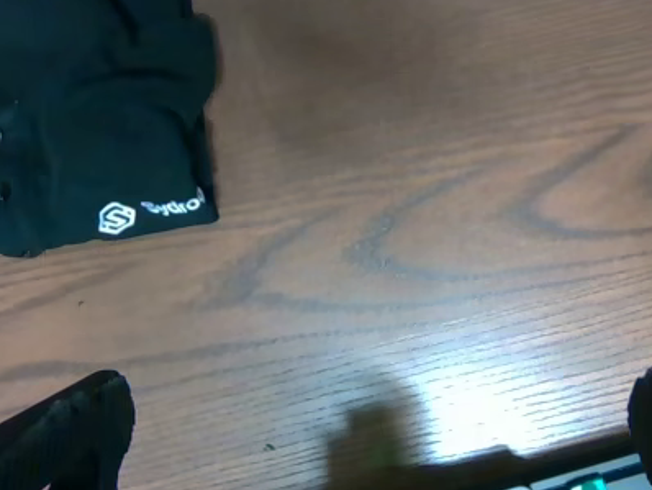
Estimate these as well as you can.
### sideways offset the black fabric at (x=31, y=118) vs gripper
left: 214 millimeters

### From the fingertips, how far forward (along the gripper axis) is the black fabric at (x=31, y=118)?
approximately 241 millimeters

